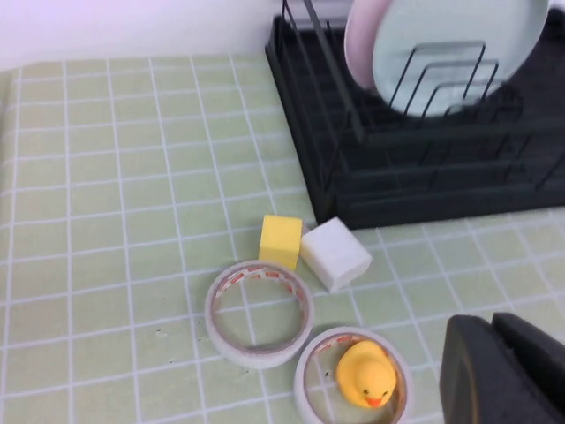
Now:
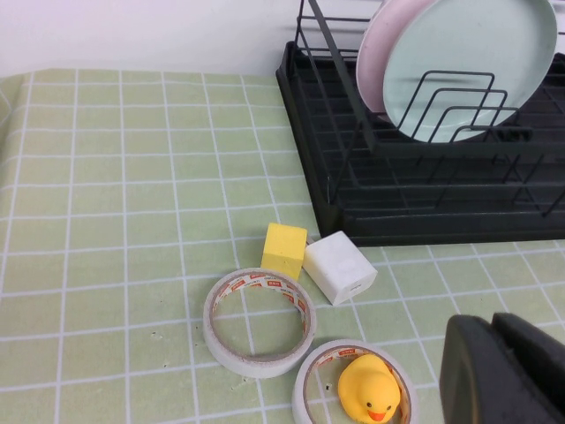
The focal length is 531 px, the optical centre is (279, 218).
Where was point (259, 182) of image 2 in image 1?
[253, 169]
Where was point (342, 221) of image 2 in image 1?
[337, 207]
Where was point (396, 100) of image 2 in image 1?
[387, 75]
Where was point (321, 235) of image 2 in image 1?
[317, 221]
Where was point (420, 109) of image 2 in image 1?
[412, 83]
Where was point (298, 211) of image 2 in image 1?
[293, 197]
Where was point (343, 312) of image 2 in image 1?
[340, 297]
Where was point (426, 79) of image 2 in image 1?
[417, 52]
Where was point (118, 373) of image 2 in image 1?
[127, 372]
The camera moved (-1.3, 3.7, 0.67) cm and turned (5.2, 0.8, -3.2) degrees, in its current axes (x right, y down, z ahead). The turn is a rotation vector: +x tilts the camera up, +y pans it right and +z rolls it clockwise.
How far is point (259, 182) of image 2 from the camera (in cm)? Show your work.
In image 1: (253, 169)
Lens distortion: small
Without the rotation = (253, 169) rotated by (-5.2, -0.8, 3.2) degrees = (247, 216)
Shift in y = 216 - 182 = 34 px
Pixels from centre = 216 - 218 = -2 px
Depth = (focal length × move down - pixels from centre × move ahead) / shift = (531 × 3.7 - (-2) × 0.67) / 34 = (1964.7 - (-1.34)) / 34 = 1966.04 / 34 = 57.8 cm
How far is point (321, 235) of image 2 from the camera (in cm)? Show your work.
In image 1: (317, 221)
Lens distortion: small
Without the rotation = (317, 221) rotated by (-5.2, -0.8, 3.2) degrees = (308, 271)
Shift in y = 271 - 235 = 36 px
Pixels from centre = 271 - 218 = 53 px
Depth = (focal length × move down - pixels from centre × move ahead) / shift = (531 × 3.7 - 53 × 0.67) / 36 = (1964.7 - 35.51) / 36 = 1929.19 / 36 = 53.6 cm
